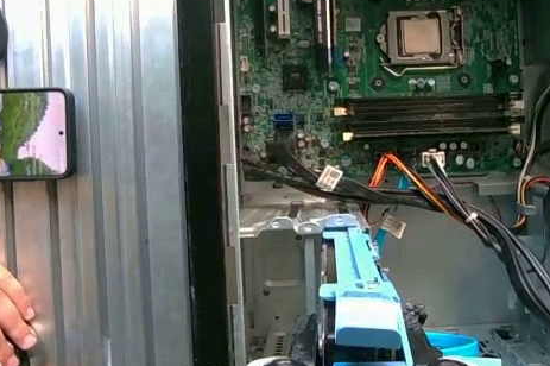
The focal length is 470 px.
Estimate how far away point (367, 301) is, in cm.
13.1
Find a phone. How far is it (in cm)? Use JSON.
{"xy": [10, 132], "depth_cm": 40.2}
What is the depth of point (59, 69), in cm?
41.3
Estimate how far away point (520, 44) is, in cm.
41.5
